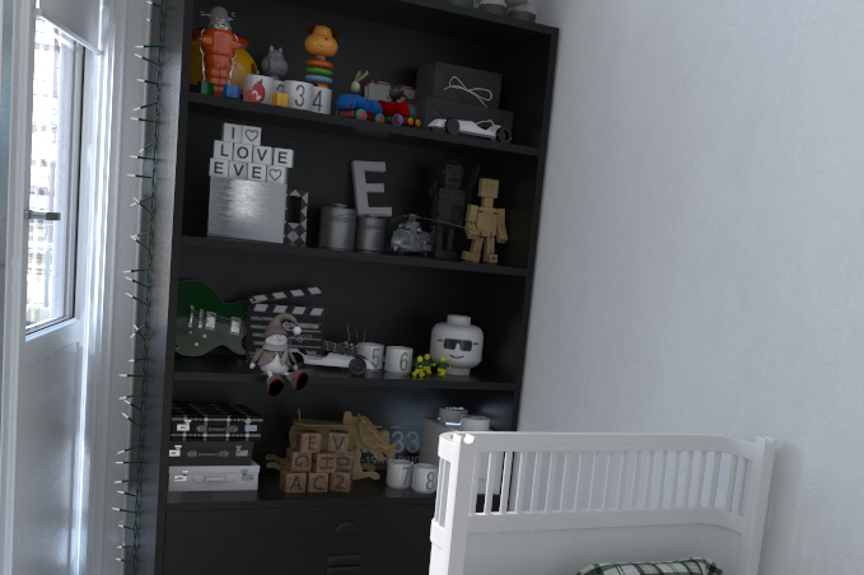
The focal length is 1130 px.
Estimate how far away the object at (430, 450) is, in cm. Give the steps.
Edges: (480, 415), (480, 494)
Real span ≈ 21.7 cm
Span in the image = 494 − 415 = 79 px
Distance = focal length × real span / span in the image = 1130 × 21.7 / 79 = 310.4 cm
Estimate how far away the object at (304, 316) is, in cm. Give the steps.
Edges: (246, 320), (322, 320)
Real span ≈ 19.5 cm
Span in the image = 322 − 246 = 76 px
Distance = focal length × real span / span in the image = 1130 × 19.5 / 76 = 289.9 cm
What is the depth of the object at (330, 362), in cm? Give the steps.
Edges: (292, 353), (367, 368)
Real span ≈ 19.1 cm
Span in the image = √((367 − 292)² + (368 − 353)²) = 76 px
Distance = focal length × real span / span in the image = 1130 × 19.1 / 76 = 284.0 cm
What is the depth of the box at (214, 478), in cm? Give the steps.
Edges: (168, 479), (258, 476)
Real span ≈ 22.3 cm
Span in the image = √((258 − 168)² + (479 − 476)²) = 90 px
Distance = focal length × real span / span in the image = 1130 × 22.3 / 90 = 280.0 cm
